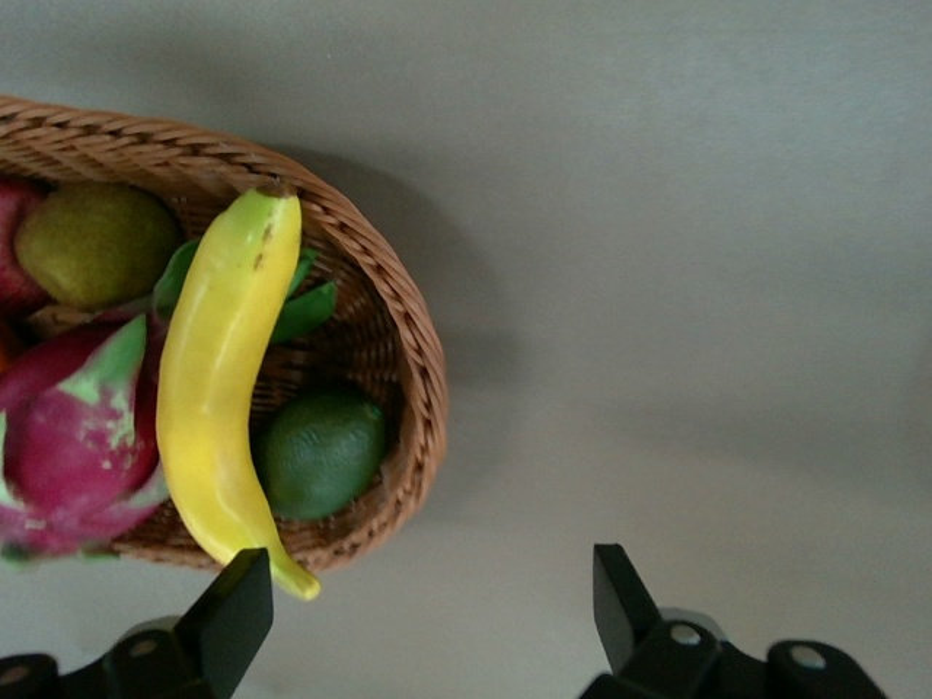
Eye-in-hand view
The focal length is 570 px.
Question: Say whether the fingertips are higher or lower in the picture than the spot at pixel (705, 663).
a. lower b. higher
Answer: b

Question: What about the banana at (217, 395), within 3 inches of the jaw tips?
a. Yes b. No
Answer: b

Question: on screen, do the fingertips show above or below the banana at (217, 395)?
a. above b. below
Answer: b

